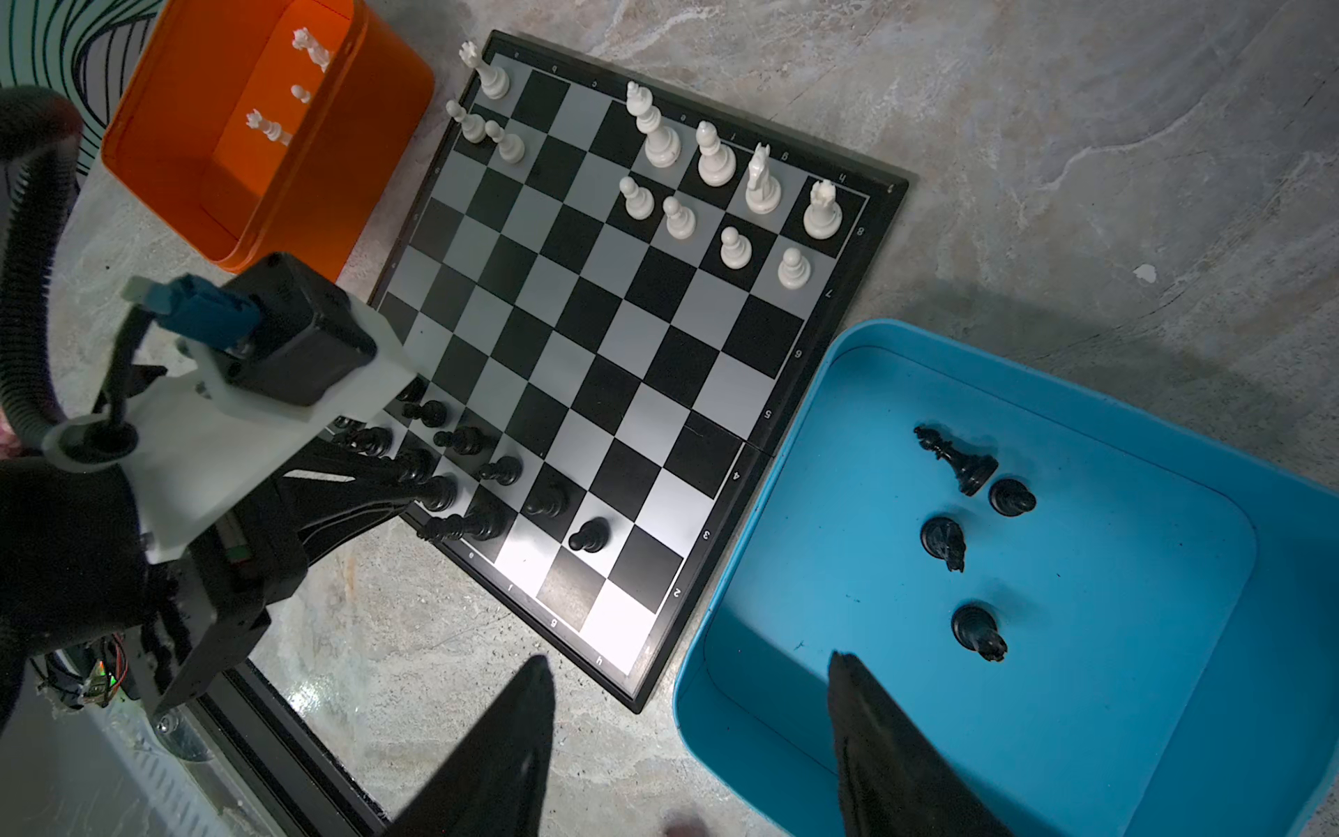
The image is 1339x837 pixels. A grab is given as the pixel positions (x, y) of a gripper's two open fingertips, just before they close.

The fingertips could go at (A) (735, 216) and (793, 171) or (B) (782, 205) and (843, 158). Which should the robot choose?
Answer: A

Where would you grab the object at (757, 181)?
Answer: [[737, 173], [786, 211]]

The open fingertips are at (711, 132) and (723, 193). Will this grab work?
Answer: Yes

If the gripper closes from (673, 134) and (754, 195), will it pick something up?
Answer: No

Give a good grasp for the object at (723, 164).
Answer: [[679, 169], [751, 155]]

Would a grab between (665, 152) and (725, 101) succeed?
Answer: No

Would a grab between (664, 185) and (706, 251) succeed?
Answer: Yes

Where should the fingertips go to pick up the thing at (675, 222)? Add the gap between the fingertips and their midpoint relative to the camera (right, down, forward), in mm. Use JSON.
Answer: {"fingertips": [[670, 195], [690, 249]], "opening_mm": 32, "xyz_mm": [-4, -94, 250]}

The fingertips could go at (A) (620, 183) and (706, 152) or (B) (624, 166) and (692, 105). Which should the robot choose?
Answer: B

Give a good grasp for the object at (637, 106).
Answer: [[642, 165], [674, 105]]

